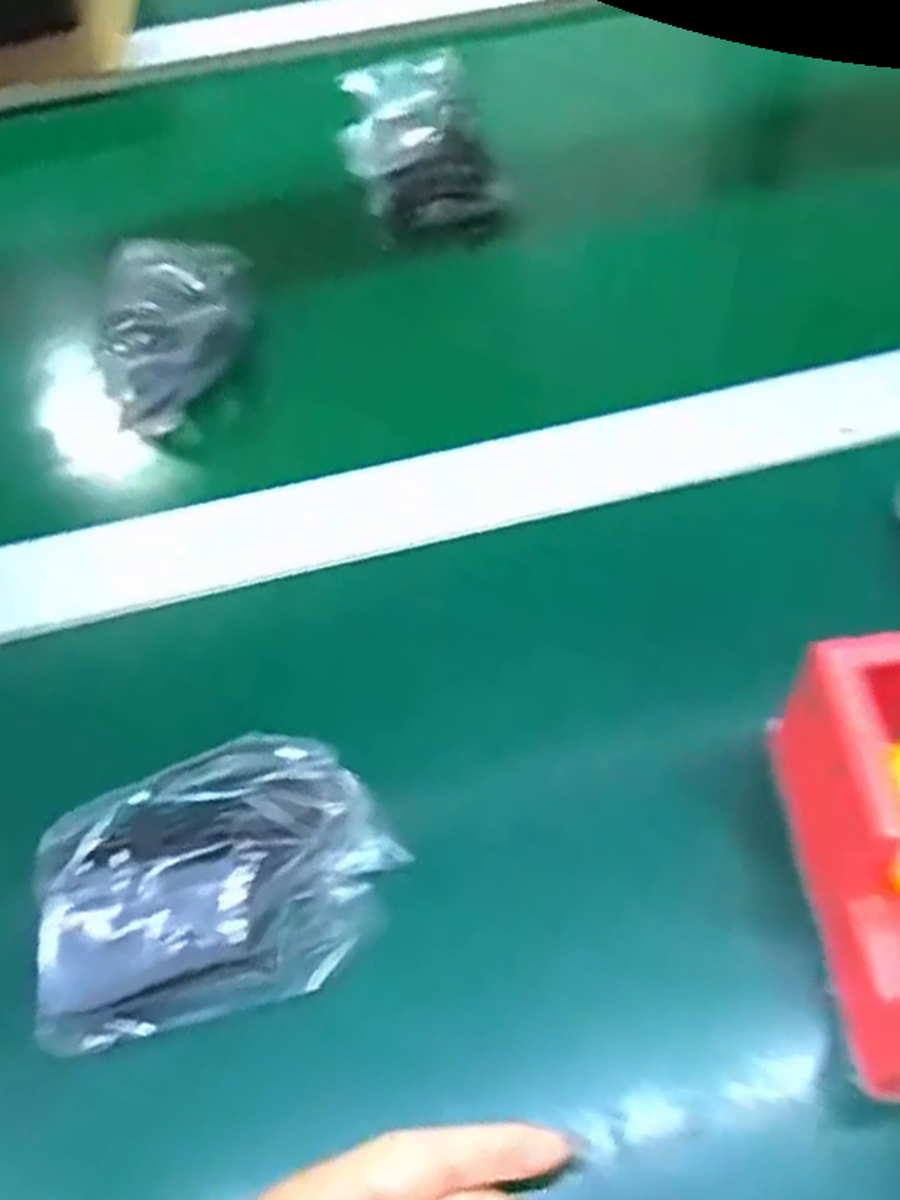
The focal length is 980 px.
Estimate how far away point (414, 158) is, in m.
0.57
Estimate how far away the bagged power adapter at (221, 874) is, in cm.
33.7
